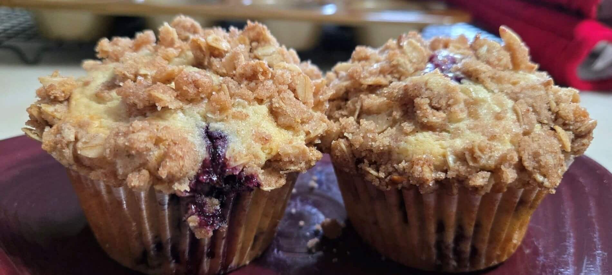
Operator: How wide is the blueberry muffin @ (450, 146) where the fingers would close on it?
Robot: Roughly 73 mm
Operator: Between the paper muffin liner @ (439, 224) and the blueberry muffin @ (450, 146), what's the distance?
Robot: Roughly 28 mm
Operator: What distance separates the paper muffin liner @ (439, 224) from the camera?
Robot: Roughly 172 mm
